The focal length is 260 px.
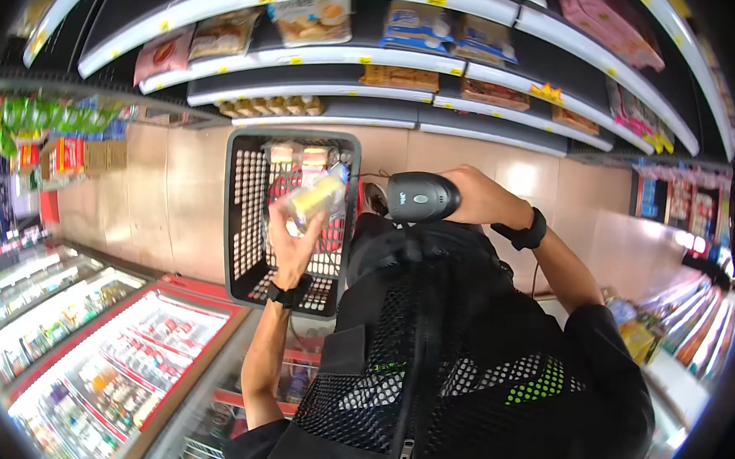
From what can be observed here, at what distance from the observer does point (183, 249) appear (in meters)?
1.41

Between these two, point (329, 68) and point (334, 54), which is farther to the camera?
point (329, 68)

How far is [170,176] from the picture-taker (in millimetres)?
1320

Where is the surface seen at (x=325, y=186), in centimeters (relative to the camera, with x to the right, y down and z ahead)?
(-5.9, -6.0, 35.5)

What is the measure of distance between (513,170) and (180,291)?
216.8 centimetres

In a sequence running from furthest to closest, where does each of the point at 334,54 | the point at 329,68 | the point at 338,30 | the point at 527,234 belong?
the point at 329,68 → the point at 334,54 → the point at 338,30 → the point at 527,234

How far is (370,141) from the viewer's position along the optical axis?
127.5 centimetres

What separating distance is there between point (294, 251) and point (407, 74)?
590 mm

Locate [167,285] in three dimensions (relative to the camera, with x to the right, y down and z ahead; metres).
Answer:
(-1.263, 0.372, 1.263)

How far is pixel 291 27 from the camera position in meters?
0.36

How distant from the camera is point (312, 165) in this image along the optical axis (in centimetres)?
76.1

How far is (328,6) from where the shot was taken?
31.7 centimetres

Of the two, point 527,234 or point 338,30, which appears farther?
point 338,30

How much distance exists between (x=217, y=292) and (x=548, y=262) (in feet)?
5.20

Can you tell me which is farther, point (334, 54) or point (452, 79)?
point (452, 79)

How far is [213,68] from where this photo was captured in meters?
0.46

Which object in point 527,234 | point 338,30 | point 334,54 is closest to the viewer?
point 527,234

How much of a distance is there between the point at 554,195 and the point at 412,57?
4.871ft

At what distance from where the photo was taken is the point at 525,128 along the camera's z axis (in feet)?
3.71

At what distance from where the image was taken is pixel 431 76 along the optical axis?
0.67 m

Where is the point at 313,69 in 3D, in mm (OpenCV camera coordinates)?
(-158, -475, 653)

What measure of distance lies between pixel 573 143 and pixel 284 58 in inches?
63.06

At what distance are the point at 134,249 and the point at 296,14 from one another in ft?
6.96
